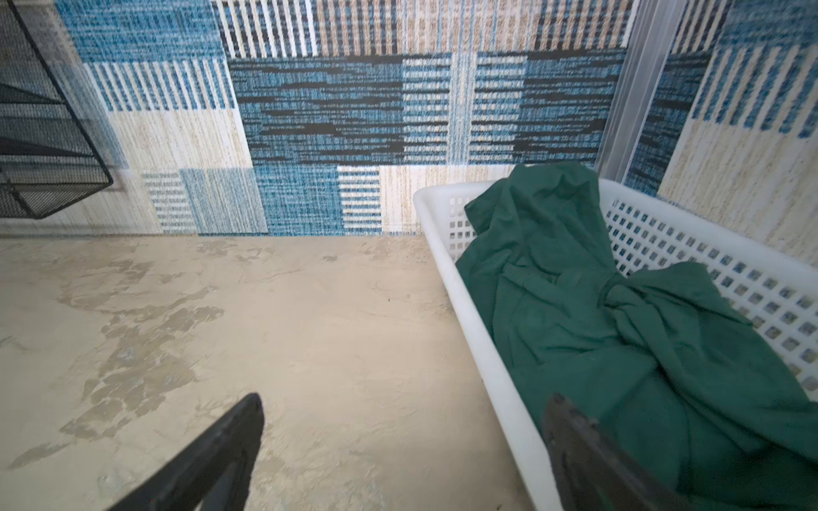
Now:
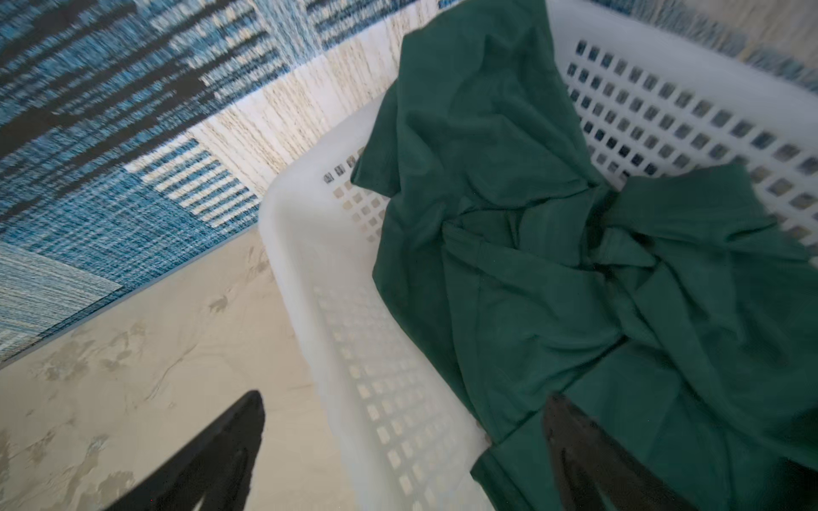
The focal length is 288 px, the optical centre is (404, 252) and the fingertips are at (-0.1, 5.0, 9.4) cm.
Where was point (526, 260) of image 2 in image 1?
[558, 291]
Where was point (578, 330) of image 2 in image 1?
[587, 327]
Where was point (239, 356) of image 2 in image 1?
[331, 284]
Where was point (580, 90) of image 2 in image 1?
[613, 225]
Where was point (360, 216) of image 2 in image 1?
[454, 236]
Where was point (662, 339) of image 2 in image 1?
[644, 336]
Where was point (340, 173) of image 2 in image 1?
[459, 201]
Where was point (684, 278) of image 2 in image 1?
[663, 313]
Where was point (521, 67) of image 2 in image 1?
[578, 201]
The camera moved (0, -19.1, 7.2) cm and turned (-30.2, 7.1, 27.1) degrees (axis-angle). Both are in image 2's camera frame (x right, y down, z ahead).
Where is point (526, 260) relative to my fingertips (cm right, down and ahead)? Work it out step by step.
In image 1: (558, 291)
Lens distortion: small
Without the rotation = (558, 291) rotated by (30.2, -7.1, -27.1) degrees = (496, 65)
Parallax in y = 65 − 260 = -195 px
Pixels from centre = 65 − 252 = -187 px
Depth = (focal length × move down − pixels from centre × move ahead) ÷ parallax = (288 × (-19.1) − (-187) × 7.2) ÷ (-195) = (-5500.8 − (-1346.4)) ÷ (-195) = -4154.4 ÷ (-195) = 21.3 cm
Right of the camera = (x − centre x) × depth ÷ focal length = (526 − 404) × 21.3 ÷ 288 = 9.0 cm
Down from the camera = (y − centre y) × depth ÷ focal length = (260 − 252) × 21.3 ÷ 288 = 0.6 cm
Offset = (right, down, depth) − fingertips = (9.0, 0.6, 21.3) − (-0.1, 5.0, 9.4) = (9.1, -4.4, 11.9) cm
If I closed now, would that point be between the fingertips? no
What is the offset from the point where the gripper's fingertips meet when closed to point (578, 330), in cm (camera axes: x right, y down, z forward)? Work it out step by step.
In image 1: (587, 327)
Lens distortion: small
Without the rotation = (587, 327) rotated by (30.2, -7.1, -27.1) degrees = (531, 91)
Parallax in y = 91 − 330 = -239 px
Pixels from centre = 91 − 252 = -161 px
Depth = (focal length × move down − pixels from centre × move ahead) ÷ parallax = (288 × (-19.1) − (-161) × 7.2) ÷ (-239) = (-5500.8 − (-1159.2)) ÷ (-239) = -4341.6 ÷ (-239) = 18.2 cm
Right of the camera ≈ 11.1 cm
Down from the camera ≈ 4.6 cm
Offset = (right, down, depth) − fingertips = (11.1, 4.6, 18.2) − (-0.1, 5.0, 9.4) = (11.2, -0.4, 8.8) cm
If I closed now, would that point be between the fingertips? no
